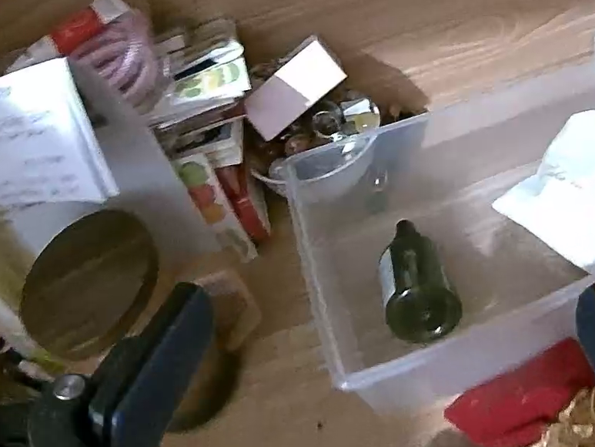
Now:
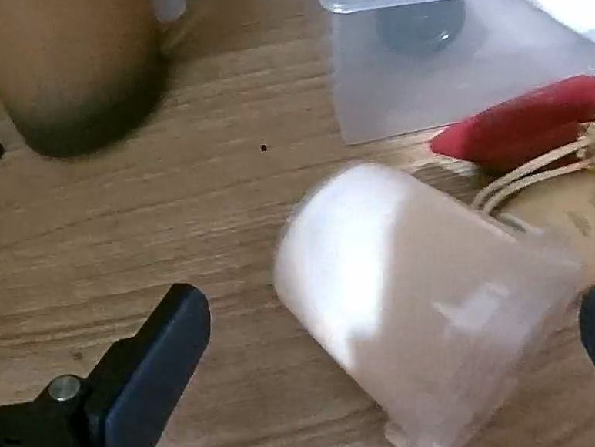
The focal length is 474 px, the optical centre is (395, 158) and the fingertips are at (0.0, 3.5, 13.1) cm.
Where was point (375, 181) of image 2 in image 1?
out of view
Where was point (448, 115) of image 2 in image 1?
[461, 382]
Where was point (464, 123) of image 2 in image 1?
[469, 398]
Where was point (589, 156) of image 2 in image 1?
[551, 444]
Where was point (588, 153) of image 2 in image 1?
[550, 443]
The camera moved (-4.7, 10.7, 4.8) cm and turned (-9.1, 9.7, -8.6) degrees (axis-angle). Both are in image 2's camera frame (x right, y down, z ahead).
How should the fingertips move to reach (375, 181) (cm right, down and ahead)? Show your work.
Match in image 1: out of view, so can't triangulate
Depth by eye ≈ 12.5 cm
Right of the camera = (x - centre x) · depth / focal length = (375 - 395) · 12.5 / 474 = -0.5 cm
Down from the camera = (y - centre y) · depth / focal length = (181 - 158) · 12.5 / 474 = 0.6 cm
From the fingertips = (right, down, depth) - fingertips = (-0.5, 0.6, 12.5) - (0.0, 3.5, 13.1) = (-0.5, -2.9, -0.6) cm
Between the fingers? no
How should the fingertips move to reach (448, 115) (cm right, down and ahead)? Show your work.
Match in image 1: (461, 382)
Lens distortion: too large to triangulate
Depth by eye ≈ 20.9 cm
Right of the camera = (x - centre x) · depth / focal length = (448 - 395) · 20.9 / 474 = 2.3 cm
Down from the camera = (y - centre y) · depth / focal length = (115 - 158) · 20.9 / 474 = -1.9 cm
From the fingertips = (right, down, depth) - fingertips = (2.3, -1.9, 20.9) - (0.0, 3.5, 13.1) = (2.3, -5.4, 7.8) cm
Between the fingers? no
